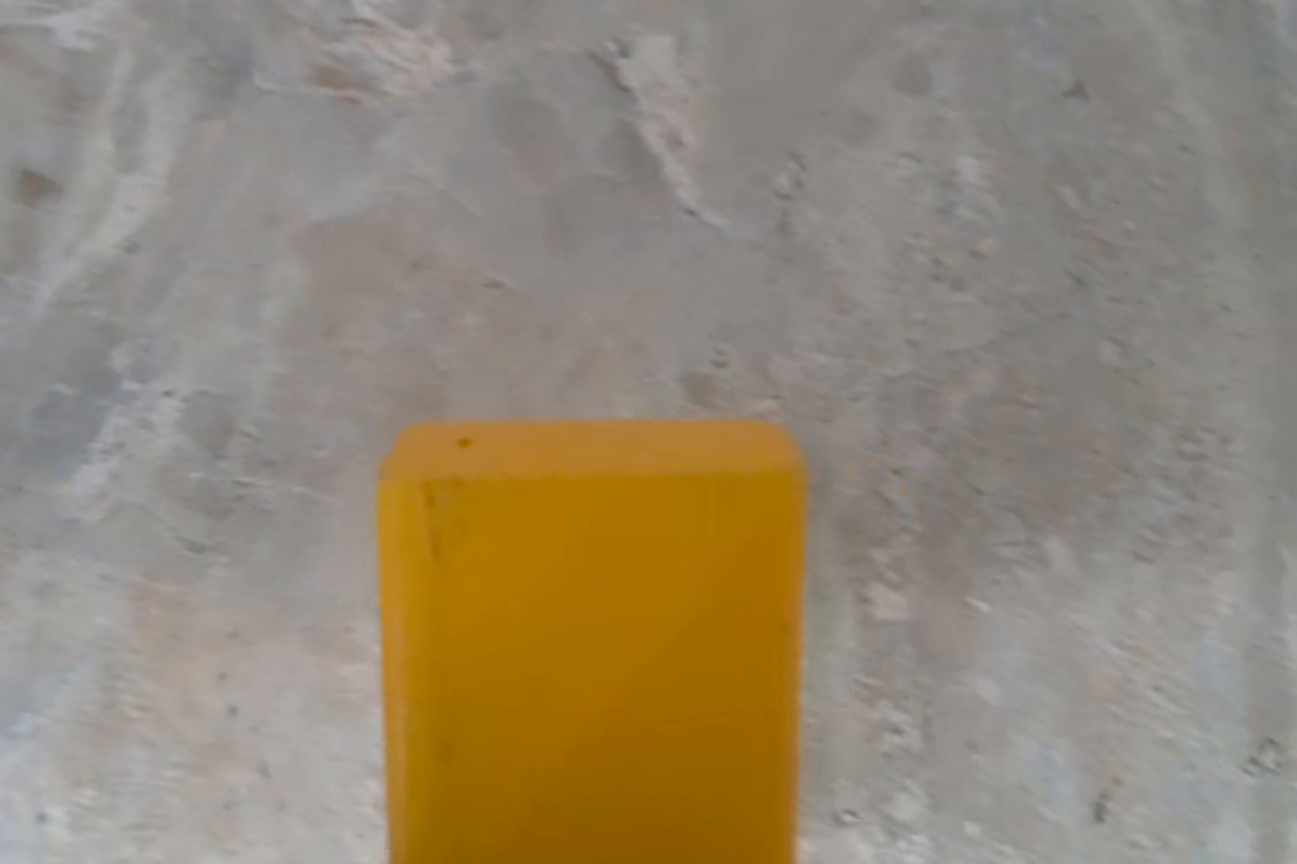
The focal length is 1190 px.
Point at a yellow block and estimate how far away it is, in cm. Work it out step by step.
Pixel: (592, 553)
Edge pixels: (393, 863), (791, 863)
Apparent span = 791 - 393 = 398 px
True span ≈ 2.8 cm
Distance = focal length · true span / apparent span = 1190 · 2.8 / 398 = 8.4 cm
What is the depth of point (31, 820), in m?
0.154
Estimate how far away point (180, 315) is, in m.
0.154
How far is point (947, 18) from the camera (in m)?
0.158
